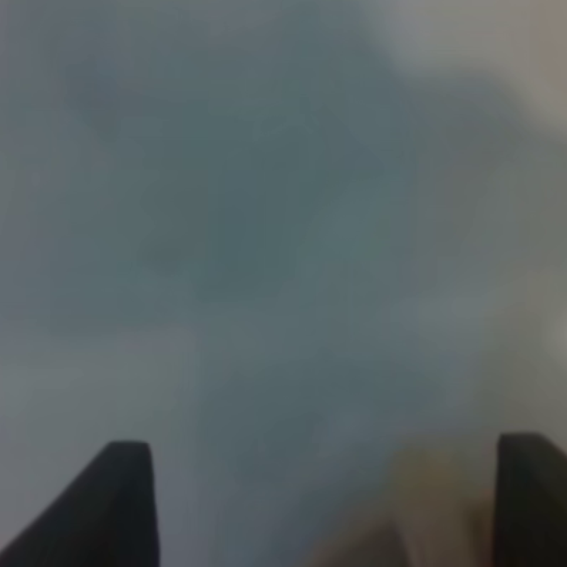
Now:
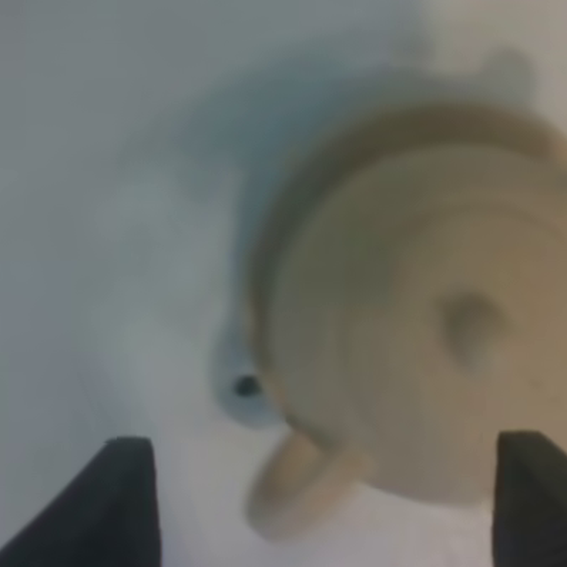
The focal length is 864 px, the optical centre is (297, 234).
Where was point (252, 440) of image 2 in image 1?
out of view
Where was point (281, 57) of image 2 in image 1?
[324, 362]
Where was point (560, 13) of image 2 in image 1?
out of view
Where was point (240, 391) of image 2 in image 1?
out of view
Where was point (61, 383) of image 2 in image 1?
out of view
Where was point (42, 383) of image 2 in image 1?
out of view
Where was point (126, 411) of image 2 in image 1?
out of view
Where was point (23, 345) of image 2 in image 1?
out of view
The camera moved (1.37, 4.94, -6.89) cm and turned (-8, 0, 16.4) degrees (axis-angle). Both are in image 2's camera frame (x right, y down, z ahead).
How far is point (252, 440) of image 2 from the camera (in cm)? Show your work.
Same point in image 1: out of view, so can't triangulate
Depth ~ 25.9 cm
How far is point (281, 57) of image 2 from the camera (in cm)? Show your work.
Same point in image 1: (324, 362)
Lens distortion: small
With the camera's turn undone = (324, 362) rotated by (8, 0, -16.4) degrees = (341, 229)
Disparity in y = 229 - 57 = 172 px
Pixels from centre = 229 - 234 = -5 px
Depth = (focal length * move down - pixels from centre * move ahead) / disparity = (864 * 4.94 - (-5) * (-6.89)) / 172 = (4268.16 - 34.45) / 172 = 4233.71 / 172 = 24.6 cm
